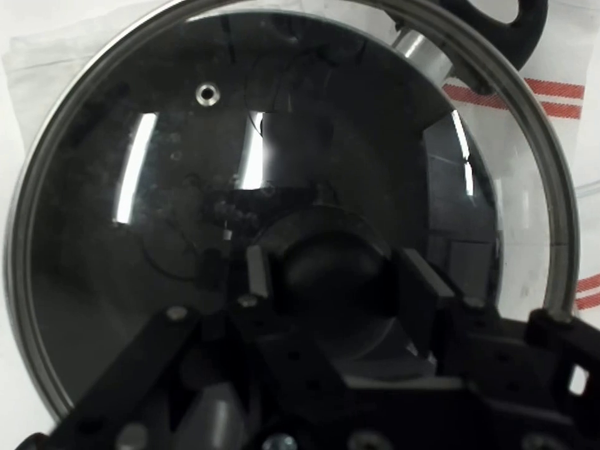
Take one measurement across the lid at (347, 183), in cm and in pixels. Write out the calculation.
Real size ≈ 25.3 cm
Opposite edges: (10, 221), (563, 159)
Size in the image = √((563 - 10)² + (221 - 159)²) = 556 px
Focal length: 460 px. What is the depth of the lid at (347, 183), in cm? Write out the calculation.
Distance from the camera = focal length · real size / size in the image = 460 · 25.3 / 556 = 20.9 cm
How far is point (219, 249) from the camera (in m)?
0.21
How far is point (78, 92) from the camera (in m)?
0.20
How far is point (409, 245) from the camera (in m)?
0.22
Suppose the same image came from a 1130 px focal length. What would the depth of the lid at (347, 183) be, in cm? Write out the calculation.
Distance from the camera = focal length · real size / size in the image = 1130 · 25.3 / 556 = 51.4 cm
